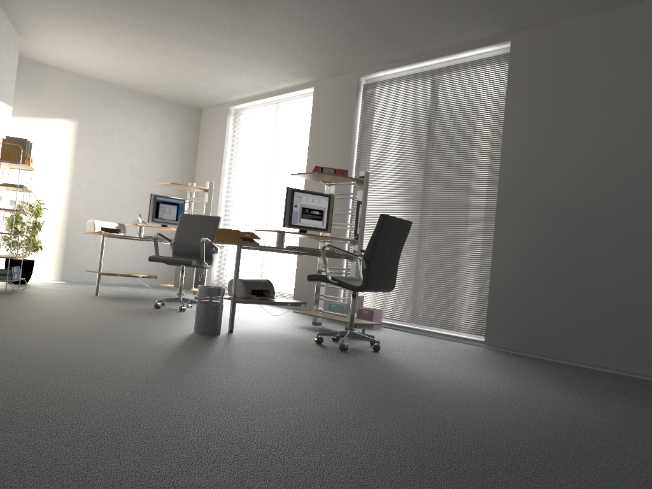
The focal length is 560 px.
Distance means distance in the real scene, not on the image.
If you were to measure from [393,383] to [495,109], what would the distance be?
11.1 feet

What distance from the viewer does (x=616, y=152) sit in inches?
181

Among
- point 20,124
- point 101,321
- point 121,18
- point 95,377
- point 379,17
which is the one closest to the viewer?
point 95,377

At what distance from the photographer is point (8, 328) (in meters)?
3.80

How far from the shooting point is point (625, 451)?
90.5 inches

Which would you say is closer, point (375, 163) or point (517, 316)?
point (517, 316)

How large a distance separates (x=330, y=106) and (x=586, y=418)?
17.1 feet

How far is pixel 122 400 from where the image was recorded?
2332 mm

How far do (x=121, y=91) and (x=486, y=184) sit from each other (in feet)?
19.0

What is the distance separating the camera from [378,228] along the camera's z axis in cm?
418

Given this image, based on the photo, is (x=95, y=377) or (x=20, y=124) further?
(x=20, y=124)

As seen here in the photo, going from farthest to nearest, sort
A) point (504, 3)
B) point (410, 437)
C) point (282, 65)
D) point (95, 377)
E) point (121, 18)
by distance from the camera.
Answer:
point (282, 65)
point (121, 18)
point (504, 3)
point (95, 377)
point (410, 437)

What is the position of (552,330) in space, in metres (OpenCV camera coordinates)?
(1.95, 0.74, 4.84)

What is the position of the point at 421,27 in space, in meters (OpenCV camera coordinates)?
(0.92, -2.09, 5.45)

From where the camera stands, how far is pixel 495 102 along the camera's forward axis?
5538mm

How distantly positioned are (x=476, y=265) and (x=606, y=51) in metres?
2.17

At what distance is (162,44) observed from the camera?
657 cm

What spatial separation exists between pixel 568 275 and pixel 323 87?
3.99m

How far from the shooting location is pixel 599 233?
4.64 meters

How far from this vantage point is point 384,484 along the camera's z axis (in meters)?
1.69

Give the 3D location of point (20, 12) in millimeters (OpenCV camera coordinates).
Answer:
(-3262, -2480, 6033)

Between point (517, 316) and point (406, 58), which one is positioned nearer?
point (517, 316)

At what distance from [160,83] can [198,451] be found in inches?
286
